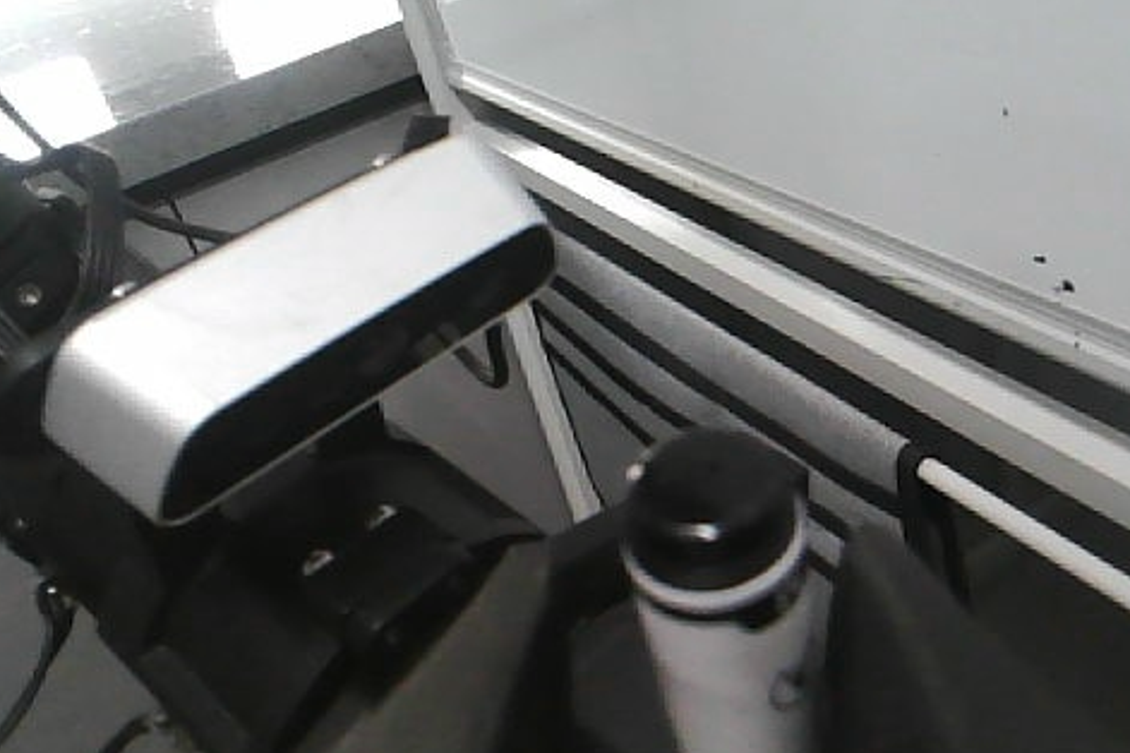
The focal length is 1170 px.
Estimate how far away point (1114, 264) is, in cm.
33.4
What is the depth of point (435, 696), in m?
0.082
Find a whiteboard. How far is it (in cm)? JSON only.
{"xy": [1104, 15], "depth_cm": 29.9}
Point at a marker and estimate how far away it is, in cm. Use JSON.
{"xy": [716, 547], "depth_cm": 8.8}
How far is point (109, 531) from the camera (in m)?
0.208
